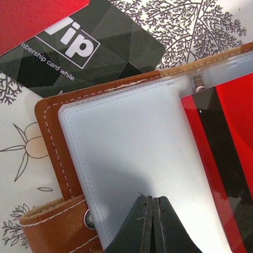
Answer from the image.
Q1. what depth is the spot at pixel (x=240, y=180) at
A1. 99 millimeters

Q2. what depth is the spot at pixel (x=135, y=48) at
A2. 109 millimeters

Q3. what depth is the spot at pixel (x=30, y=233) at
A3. 88 millimeters

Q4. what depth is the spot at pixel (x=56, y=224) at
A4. 89 millimeters

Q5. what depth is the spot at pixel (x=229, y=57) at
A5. 104 millimeters

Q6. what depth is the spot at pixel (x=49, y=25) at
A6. 100 millimeters

